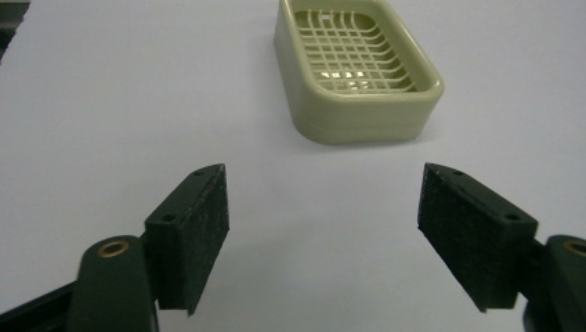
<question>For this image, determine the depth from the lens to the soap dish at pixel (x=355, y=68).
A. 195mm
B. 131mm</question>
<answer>A</answer>
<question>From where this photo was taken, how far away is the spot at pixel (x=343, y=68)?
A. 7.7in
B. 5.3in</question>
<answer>A</answer>
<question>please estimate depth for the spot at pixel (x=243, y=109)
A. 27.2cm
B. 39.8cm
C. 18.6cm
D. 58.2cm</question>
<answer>C</answer>
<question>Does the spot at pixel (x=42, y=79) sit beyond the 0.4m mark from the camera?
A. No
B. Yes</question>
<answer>A</answer>
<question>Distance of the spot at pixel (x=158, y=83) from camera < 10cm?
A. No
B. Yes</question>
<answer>A</answer>
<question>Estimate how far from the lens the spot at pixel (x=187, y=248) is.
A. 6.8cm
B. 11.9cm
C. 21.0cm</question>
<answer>A</answer>
